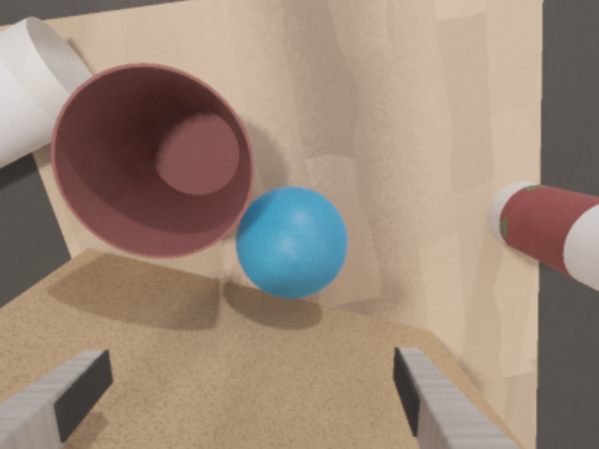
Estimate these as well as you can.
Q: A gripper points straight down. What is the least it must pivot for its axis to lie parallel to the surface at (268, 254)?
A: Roughly 64 degrees
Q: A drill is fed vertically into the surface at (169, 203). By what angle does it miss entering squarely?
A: Roughly 81 degrees
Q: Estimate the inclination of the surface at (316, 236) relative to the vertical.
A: Roughly 60 degrees
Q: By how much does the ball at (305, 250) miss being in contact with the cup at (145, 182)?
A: Roughly 1.0 centimeters
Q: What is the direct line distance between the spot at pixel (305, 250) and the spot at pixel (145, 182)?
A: Roughly 10.2 centimeters
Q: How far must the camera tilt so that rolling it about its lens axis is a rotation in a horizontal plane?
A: Roughly 15 degrees
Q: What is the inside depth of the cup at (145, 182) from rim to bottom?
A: Roughly 8.8 centimeters
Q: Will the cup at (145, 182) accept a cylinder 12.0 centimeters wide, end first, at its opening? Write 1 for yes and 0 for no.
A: 0
